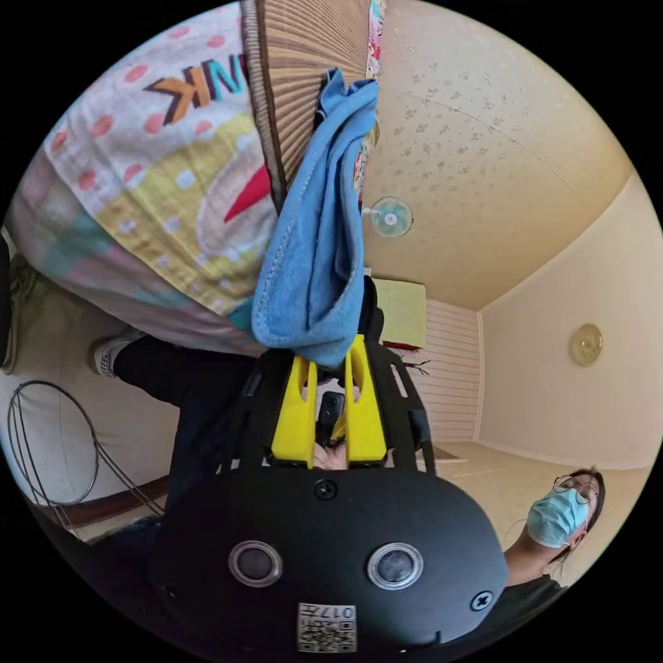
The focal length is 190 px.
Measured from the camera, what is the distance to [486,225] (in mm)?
1280

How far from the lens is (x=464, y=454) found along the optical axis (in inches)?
64.34

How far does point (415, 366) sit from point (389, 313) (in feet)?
2.551

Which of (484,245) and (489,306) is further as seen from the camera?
(489,306)

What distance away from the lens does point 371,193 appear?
134.1 cm

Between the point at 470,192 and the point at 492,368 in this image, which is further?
the point at 492,368

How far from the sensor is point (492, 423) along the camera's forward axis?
2008 millimetres

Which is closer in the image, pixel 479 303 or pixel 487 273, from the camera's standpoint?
pixel 487 273

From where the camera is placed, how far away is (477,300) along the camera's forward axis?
2407 mm

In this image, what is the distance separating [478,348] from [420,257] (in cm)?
172.1

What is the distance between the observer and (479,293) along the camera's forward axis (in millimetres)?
2256

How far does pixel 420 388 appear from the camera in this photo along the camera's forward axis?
236.1 cm

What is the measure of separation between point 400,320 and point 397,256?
75.8 cm

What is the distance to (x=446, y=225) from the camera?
1.463 m

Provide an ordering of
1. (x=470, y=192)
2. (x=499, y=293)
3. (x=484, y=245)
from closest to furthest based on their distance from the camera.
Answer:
1. (x=470, y=192)
2. (x=484, y=245)
3. (x=499, y=293)

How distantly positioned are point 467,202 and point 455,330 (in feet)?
6.209

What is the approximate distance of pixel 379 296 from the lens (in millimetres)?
2329

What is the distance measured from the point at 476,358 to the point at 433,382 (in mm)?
854

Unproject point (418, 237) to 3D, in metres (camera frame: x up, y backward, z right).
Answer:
(1.013, -1.713, 0.857)

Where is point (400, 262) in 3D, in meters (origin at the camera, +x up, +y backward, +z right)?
(0.896, -2.117, 0.778)

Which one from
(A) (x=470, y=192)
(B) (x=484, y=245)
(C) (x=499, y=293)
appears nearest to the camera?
(A) (x=470, y=192)

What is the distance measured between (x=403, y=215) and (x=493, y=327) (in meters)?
2.200

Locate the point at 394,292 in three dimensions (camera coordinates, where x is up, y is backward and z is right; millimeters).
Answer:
(583, -2364, 761)
